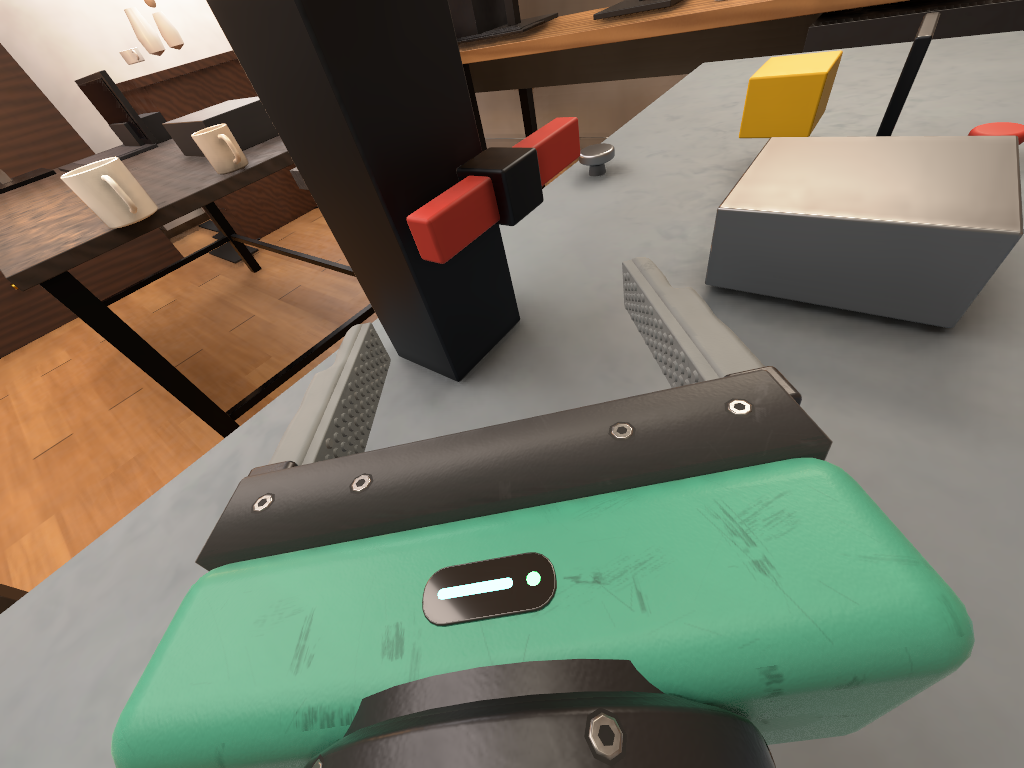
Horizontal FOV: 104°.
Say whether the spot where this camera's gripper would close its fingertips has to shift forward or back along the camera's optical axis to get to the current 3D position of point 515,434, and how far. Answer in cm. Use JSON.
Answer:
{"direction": "back", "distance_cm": 8.4}

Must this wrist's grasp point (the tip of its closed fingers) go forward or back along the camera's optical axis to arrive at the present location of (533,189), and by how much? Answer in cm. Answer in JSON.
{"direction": "forward", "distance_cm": 4.6}

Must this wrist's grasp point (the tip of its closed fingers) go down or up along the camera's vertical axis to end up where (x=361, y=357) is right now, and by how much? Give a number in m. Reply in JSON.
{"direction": "down", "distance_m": 0.019}

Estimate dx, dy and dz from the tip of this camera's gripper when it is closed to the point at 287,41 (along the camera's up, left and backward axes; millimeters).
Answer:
(112, 87, -1)

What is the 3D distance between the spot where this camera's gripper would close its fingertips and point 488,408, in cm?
11.7

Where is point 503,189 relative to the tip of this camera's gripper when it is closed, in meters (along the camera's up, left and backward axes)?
(0.066, -0.001, -0.031)

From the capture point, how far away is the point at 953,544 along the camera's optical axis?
16.6 centimetres

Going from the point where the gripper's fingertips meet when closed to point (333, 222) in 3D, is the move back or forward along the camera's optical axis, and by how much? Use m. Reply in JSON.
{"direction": "forward", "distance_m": 0.080}

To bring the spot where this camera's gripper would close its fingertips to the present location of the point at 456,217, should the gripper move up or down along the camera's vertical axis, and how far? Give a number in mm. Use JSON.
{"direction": "up", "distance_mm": 48}

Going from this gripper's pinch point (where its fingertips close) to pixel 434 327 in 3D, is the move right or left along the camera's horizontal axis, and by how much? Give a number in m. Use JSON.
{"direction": "left", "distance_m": 0.044}

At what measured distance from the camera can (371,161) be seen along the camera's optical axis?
18.8 cm

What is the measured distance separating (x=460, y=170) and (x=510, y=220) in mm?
35

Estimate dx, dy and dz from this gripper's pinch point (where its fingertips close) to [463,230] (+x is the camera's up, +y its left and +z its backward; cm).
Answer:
(4.4, 1.8, -2.7)

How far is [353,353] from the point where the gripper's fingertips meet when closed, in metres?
0.058

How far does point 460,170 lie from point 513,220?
0.119 ft

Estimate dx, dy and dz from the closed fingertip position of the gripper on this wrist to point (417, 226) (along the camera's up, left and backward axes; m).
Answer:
(0.042, 0.037, -0.016)

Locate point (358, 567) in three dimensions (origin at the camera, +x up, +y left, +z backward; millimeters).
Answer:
(-29, 24, -63)

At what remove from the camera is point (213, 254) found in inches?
106.34

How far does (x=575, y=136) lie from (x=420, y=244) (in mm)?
125

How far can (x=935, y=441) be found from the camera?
0.197m
